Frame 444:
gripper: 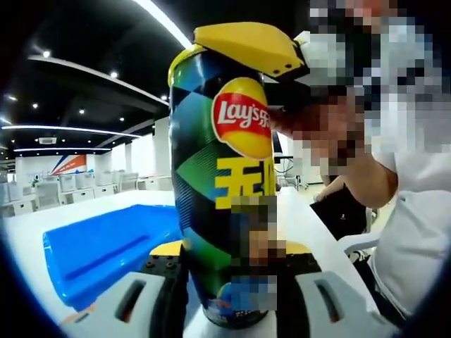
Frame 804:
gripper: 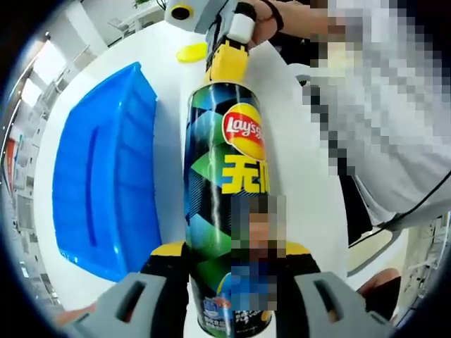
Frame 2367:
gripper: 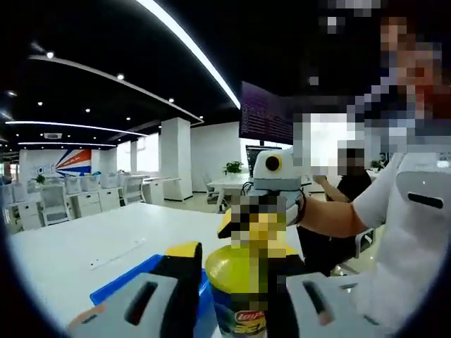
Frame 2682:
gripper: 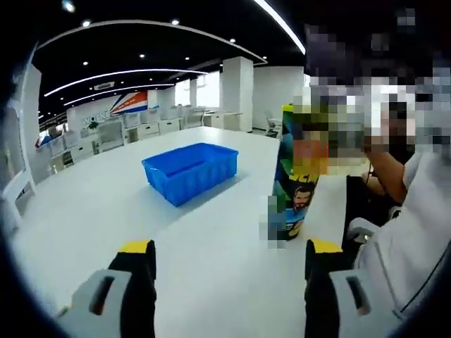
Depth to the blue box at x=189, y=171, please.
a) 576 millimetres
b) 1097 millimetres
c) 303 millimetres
c
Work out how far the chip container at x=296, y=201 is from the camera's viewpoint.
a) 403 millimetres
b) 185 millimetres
b
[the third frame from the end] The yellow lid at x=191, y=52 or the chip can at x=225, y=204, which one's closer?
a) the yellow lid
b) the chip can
b
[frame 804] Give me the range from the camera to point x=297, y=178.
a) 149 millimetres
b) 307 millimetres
a
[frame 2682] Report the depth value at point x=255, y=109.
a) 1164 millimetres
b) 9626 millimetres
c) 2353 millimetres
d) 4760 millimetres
d
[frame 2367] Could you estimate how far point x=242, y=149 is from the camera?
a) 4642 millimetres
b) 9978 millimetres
a
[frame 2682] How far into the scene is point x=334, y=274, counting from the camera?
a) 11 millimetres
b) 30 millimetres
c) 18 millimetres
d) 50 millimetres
d
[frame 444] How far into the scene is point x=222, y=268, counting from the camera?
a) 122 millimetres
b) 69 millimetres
b
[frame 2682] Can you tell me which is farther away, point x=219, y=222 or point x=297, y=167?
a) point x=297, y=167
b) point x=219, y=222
b
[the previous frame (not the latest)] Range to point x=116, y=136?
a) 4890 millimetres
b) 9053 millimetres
a
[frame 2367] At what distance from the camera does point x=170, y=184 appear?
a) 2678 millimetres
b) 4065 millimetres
b
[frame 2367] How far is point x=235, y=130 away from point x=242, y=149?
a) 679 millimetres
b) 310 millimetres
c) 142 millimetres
a
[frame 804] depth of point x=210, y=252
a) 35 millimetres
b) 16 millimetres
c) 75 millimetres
c
